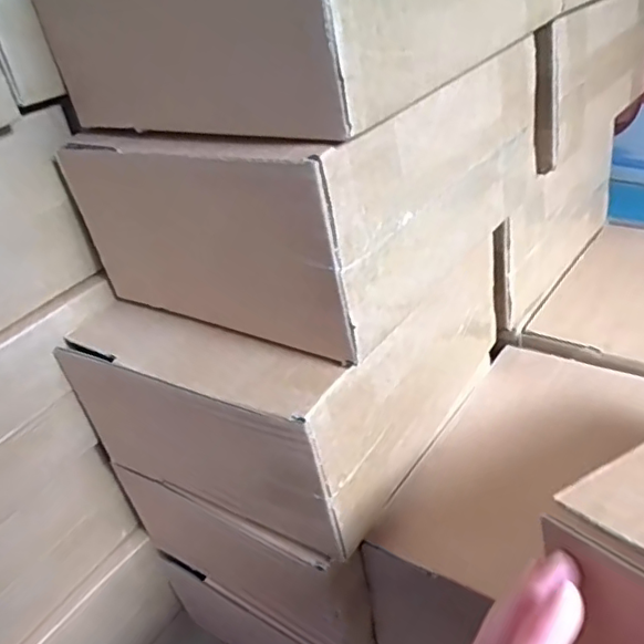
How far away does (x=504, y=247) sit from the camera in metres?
0.527

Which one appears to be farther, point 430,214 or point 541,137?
point 541,137

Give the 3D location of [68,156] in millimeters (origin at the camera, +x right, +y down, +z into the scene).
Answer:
(-172, -112, 425)

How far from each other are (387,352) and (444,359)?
9.2cm

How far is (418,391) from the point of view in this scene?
44.9cm

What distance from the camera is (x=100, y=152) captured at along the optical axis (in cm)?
39.6

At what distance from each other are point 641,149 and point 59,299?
68.2cm

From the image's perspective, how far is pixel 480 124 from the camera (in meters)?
0.416

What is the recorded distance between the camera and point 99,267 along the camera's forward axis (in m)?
0.484

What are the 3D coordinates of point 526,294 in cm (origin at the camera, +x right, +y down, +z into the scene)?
(19.4, -2.6, 59.6)

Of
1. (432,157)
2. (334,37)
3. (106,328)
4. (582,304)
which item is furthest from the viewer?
(582,304)

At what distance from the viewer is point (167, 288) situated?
460 mm

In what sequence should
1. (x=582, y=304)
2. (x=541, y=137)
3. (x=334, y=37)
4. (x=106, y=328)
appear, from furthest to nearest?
(x=582, y=304)
(x=541, y=137)
(x=106, y=328)
(x=334, y=37)

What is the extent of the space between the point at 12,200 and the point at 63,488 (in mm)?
233

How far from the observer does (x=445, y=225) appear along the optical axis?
1.336 feet

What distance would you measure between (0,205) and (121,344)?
12.1 cm

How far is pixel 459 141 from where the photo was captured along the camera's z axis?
40.0 cm

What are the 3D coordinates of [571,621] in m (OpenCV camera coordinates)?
(0.093, 0.112, 0.234)

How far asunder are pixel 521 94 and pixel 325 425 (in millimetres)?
280

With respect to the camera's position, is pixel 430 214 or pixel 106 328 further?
pixel 106 328

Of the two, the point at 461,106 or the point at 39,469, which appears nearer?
the point at 461,106

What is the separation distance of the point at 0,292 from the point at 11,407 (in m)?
0.081

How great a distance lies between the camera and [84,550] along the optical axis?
0.553 m
